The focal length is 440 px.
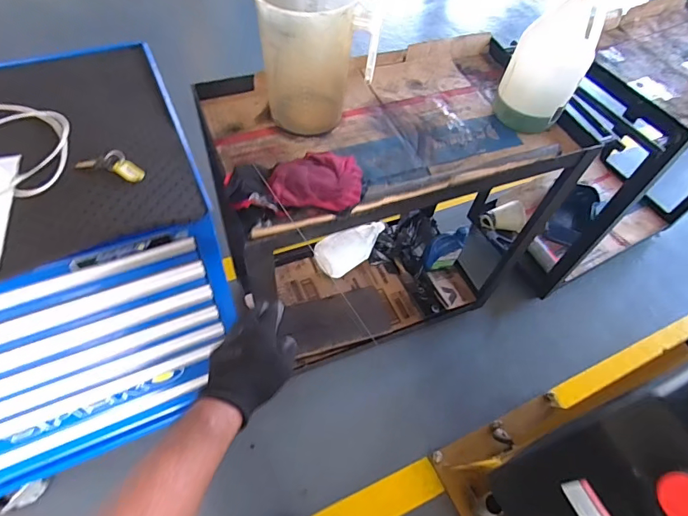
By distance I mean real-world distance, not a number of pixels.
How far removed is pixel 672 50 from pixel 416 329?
3.993ft

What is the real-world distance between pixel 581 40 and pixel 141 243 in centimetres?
95.4

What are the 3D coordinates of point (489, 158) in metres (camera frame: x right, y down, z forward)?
(0.321, -0.220, 0.975)

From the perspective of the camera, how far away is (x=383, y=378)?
1.539 meters

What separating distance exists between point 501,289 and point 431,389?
1.525 ft

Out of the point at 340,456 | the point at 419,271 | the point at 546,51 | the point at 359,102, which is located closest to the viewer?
the point at 546,51

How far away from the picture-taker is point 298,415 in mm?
1454

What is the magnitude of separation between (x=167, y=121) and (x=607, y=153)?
7.252ft

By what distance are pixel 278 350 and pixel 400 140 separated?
2.041ft

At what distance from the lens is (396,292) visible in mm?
1643

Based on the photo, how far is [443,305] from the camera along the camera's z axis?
62.42 inches

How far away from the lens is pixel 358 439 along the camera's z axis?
1449 millimetres

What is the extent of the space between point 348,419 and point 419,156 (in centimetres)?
92.3

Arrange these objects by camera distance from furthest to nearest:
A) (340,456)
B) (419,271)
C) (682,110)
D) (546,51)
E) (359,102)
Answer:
(419,271) > (340,456) > (682,110) > (359,102) > (546,51)

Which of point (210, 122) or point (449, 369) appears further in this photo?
point (449, 369)

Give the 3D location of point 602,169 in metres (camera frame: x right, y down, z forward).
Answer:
(1.290, -0.439, 2.206)

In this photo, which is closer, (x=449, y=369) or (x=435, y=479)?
(x=435, y=479)

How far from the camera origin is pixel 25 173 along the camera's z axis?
2.168ft

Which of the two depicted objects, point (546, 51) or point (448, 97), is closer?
point (546, 51)

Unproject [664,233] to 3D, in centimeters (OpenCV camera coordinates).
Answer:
(149.3, -11.6, 205.8)

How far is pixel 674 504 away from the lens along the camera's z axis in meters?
0.388

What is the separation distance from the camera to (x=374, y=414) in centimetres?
148.9

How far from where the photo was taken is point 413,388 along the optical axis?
1.517 metres
